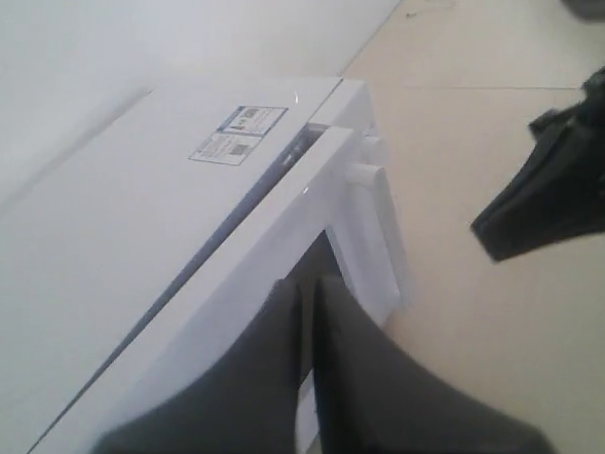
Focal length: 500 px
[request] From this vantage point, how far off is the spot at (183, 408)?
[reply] 6.6cm.
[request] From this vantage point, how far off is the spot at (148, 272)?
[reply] 38.8cm.
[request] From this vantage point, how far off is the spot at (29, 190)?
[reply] 55.7cm.
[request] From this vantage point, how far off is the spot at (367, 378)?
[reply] 7.4cm.
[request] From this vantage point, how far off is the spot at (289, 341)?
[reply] 8.7cm.
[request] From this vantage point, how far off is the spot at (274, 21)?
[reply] 81.9cm.
